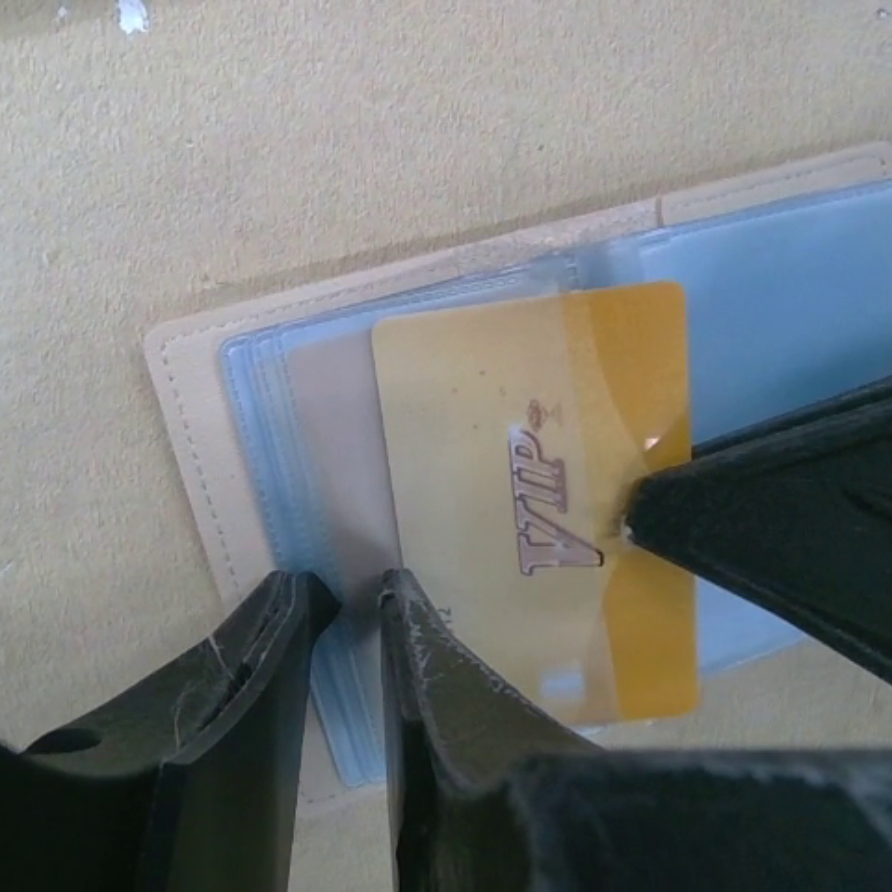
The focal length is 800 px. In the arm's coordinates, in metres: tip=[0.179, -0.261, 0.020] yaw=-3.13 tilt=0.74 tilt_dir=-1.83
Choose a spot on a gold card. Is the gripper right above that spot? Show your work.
Gold card: pixel (534, 394)
Going straight down, the gripper lands at: (340, 583)
Gap right in the picture ≈ 0.032 m
Gap up in the picture ≈ 0.037 m
Picture right, in the arm's axes = (cos(yaw), sin(yaw)) = (cos(-3.13), sin(-3.13)) = (-1.000, -0.012)
Picture up, in the arm's axes = (-sin(yaw), cos(yaw)) = (0.012, -1.000)
Move = gap right * picture right + gap up * picture up = 0.032 * (-1.000, -0.012) + 0.037 * (0.012, -1.000) = (-0.032, -0.037) m
Goal = tip + move = (0.179, -0.261) + (-0.032, -0.037) = (0.147, -0.298) m
Length of the move = sqrt((-0.032)^2 + (-0.037)^2) = 0.049 m
Lined up (within 0.02 m)? 0.049 >= 0.02, so no
